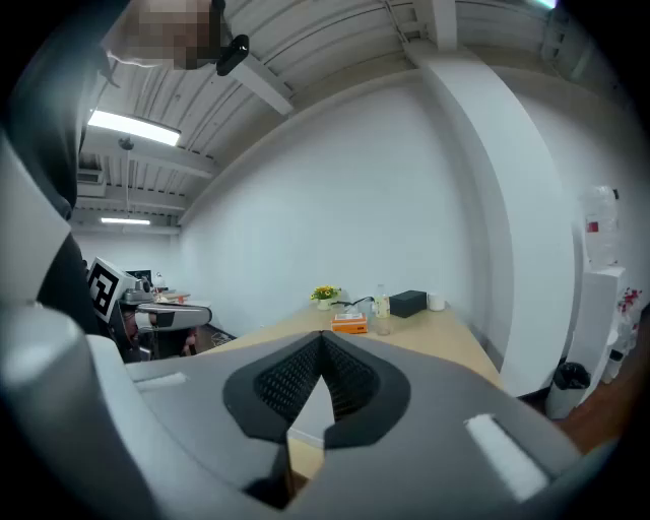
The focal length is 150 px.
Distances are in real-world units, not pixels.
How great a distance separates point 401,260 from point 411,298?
0.943 feet

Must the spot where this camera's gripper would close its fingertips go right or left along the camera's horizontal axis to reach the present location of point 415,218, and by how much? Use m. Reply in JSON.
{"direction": "right", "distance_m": 0.612}

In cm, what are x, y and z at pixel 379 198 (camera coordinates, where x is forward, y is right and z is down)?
(102.1, 38.5, -42.3)

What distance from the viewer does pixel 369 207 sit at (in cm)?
105.7

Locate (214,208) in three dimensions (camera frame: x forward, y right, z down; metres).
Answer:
(1.921, -1.633, -0.725)

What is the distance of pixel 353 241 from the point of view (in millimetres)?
1122

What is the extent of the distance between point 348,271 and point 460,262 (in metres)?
0.782

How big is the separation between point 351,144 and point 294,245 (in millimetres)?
987

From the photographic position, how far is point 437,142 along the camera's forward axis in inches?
31.53

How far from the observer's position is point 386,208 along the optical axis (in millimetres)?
1006

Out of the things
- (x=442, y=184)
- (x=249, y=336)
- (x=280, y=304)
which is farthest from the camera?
(x=280, y=304)

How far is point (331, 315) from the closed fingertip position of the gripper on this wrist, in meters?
0.904

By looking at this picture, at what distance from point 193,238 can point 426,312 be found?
3.455 metres

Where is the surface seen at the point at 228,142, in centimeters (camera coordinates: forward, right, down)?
(155.1, -129.8, -153.5)

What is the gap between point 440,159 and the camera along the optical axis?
2.663 ft

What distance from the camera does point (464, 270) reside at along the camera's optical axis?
789 mm

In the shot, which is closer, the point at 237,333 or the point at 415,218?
the point at 415,218

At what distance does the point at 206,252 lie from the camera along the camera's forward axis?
2.100 meters

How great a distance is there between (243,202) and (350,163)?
129.5cm

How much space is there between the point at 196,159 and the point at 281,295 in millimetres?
2160

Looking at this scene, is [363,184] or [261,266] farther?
[261,266]

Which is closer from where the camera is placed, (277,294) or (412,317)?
(412,317)

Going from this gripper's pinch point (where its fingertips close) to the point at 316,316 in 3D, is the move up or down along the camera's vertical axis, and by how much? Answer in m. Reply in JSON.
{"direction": "down", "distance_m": 0.327}

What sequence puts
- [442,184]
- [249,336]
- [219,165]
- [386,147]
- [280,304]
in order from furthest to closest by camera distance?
[219,165] → [280,304] → [386,147] → [442,184] → [249,336]

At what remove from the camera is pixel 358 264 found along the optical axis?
3.667 ft

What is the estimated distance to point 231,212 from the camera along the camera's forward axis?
1.741m

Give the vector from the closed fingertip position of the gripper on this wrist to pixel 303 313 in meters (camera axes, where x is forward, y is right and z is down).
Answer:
(0.932, -0.150, 0.340)
